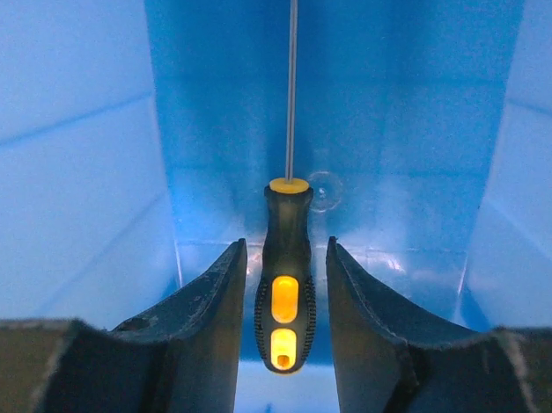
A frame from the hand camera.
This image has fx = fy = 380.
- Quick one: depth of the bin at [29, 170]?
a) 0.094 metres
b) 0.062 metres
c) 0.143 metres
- a
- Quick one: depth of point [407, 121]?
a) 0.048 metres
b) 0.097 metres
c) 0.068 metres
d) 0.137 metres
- d
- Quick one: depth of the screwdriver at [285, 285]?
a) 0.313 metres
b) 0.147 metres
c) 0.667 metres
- b
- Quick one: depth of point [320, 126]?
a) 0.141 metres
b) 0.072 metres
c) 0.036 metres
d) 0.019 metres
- a
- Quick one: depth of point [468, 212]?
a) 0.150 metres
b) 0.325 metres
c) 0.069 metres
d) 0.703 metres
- a
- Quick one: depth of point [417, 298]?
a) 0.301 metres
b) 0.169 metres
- b
